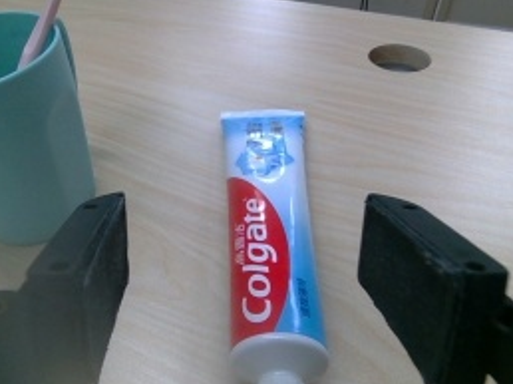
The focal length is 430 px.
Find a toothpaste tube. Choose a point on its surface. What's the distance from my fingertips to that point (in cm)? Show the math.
Where the fingertips would meet: at (240, 221), depth ~ 11.2 cm
Toothpaste tube: at (279, 353), depth ~ 15.4 cm
Ahead = object depth - fingertip depth = 15.4 - 11.2 = 4.2 cm
Right of the fingertips ~ 1.7 cm
Down from the fingertips ~ 5.0 cm
Straight-line distance = sqrt(ahead**2 + right**2 + down**2) = sqrt(4.2**2 + 1.7**2 + 5.0**2) = 6.7 cm
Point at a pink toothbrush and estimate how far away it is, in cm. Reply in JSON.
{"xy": [44, 28], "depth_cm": 20.5}
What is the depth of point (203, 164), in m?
0.28
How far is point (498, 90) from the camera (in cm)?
31.9
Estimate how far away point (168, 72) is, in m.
0.37
